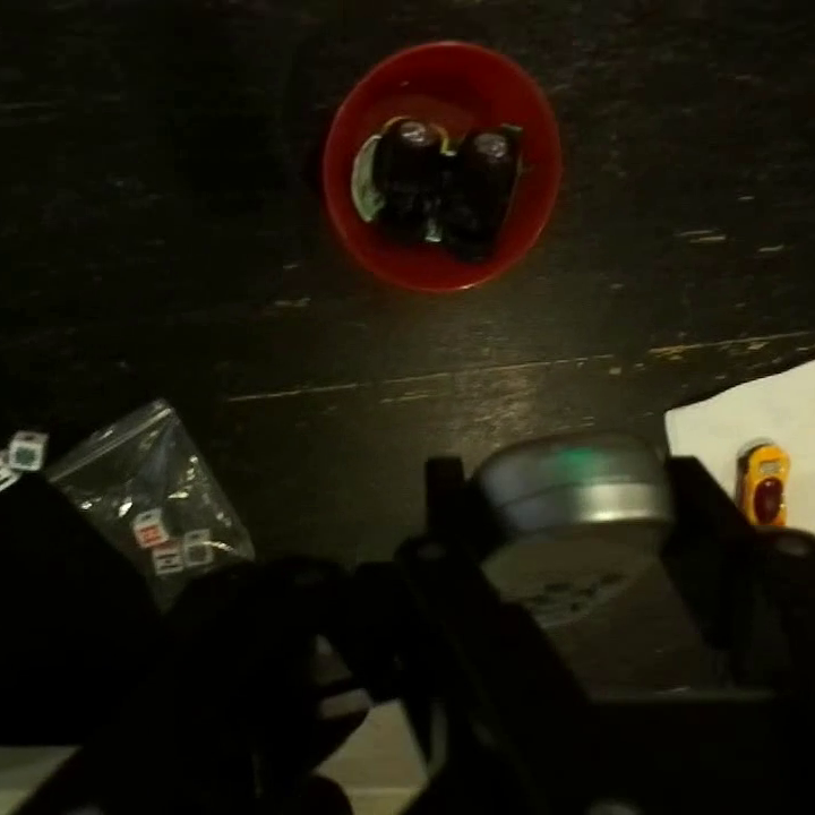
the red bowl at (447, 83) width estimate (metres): 0.118
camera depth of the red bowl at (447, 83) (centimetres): 41.5
